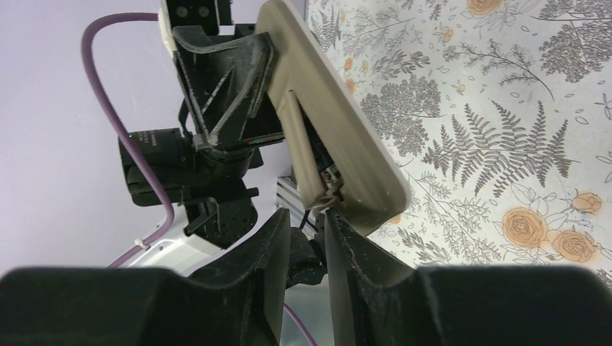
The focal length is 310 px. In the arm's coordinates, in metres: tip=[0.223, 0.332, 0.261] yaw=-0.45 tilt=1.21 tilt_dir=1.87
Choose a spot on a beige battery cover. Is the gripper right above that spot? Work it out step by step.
Beige battery cover: at (307, 86)
Spot straight below the gripper: (564, 180)
Error right in the picture ≈ -0.006 m
Error up in the picture ≈ 0.060 m
Picture right, in the arm's axes = (cos(yaw), sin(yaw)) = (cos(-0.45), sin(-0.45)) = (0.900, -0.435)
Picture up, in the arm's axes = (-sin(yaw), cos(yaw)) = (0.435, 0.900)
Move = error right × picture right + error up × picture up = -0.006 × (0.900, -0.435) + 0.060 × (0.435, 0.900) = (0.021, 0.057) m
Goal = tip + move = (0.223, 0.332) + (0.021, 0.057) = (0.244, 0.389) m
Length of the move = √(0.021² + 0.057²) = 0.061 m
Lined up (within 0.02 m)? 0.061 ≥ 0.02, so no
